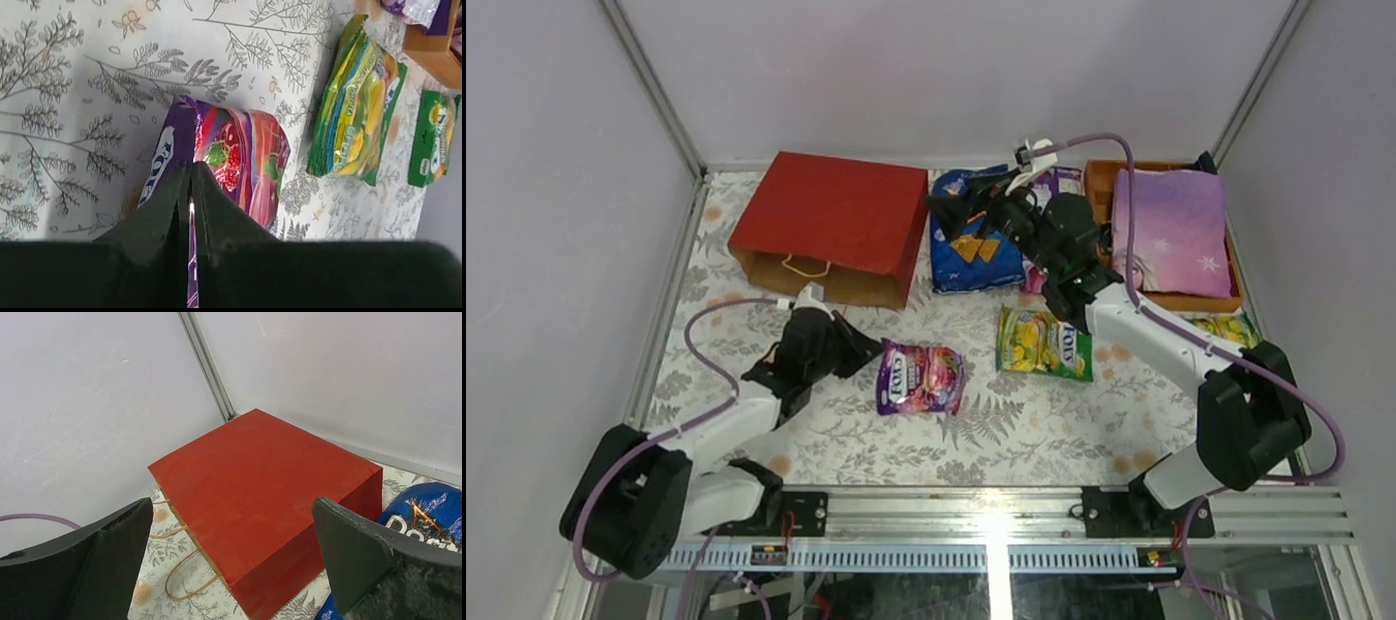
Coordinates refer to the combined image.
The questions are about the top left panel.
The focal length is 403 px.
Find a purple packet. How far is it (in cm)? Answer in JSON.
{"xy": [233, 160], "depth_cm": 21.3}
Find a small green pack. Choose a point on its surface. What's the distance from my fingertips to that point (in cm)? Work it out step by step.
Where the fingertips would meet: pixel (189, 169), depth: about 14.9 cm
Small green pack: pixel (432, 138), depth: about 56.8 cm
Ahead = object depth - fingertip depth = 56.8 - 14.9 = 41.9 cm
Right of the fingertips: about 33.6 cm
Down from the fingertips: about 0.9 cm
Distance = sqrt(ahead^2 + right^2 + down^2) = sqrt(41.9^2 + 33.6^2 + 0.9^2) = 53.7 cm
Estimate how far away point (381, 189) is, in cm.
51.3
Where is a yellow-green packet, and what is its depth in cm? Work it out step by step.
Location: (358, 115)
Edges: (338, 174), (376, 44)
Span in the image = sqrt((376 - 338)^2 + (174 - 44)^2) = 135 px
Real span: about 11.5 cm
Depth = focal length * real span / span in the image = 403 * 11.5 / 135 = 34.3 cm
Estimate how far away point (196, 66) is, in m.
0.230
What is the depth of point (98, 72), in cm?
18.5
